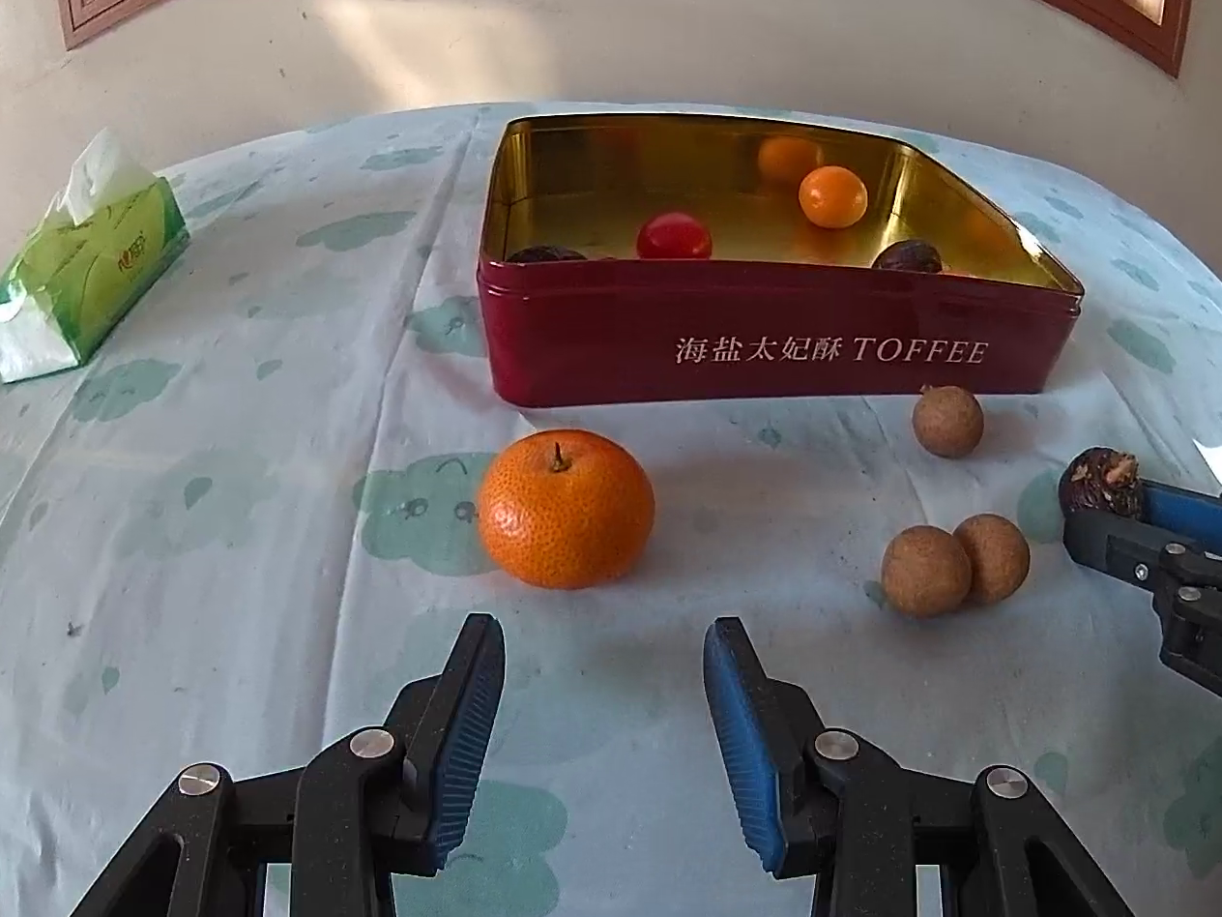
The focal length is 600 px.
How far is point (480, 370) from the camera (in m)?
0.20
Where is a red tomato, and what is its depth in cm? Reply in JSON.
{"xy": [673, 239], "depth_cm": 22.8}
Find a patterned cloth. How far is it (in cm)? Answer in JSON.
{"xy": [212, 547], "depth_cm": 15.4}
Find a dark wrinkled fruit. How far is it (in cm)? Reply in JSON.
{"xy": [1103, 481], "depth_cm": 14.5}
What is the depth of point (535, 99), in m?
0.56
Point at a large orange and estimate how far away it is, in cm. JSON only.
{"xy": [567, 510], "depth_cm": 12.9}
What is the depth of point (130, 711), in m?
0.12
